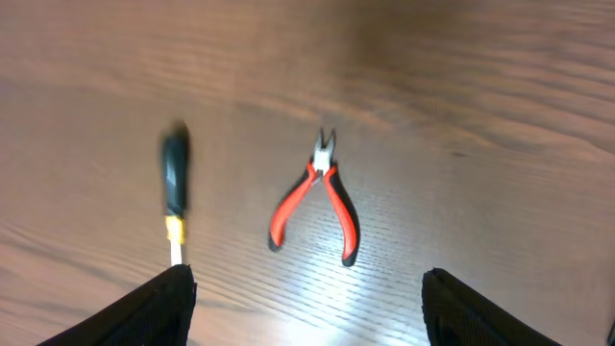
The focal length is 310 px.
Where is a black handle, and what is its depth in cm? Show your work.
Pixel: (176, 147)
Edge pixels: (162, 172), (186, 172)
Apparent size = 186 - 162 = 24 px
Physical size ≈ 2.0 cm
Depth = focal length · physical size / apparent size = 310 · 2.0 / 24 = 25.8 cm
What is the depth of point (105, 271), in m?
0.323
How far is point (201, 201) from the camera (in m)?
0.289
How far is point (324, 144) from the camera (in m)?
0.258
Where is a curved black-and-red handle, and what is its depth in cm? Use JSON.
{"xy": [338, 195], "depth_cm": 25.1}
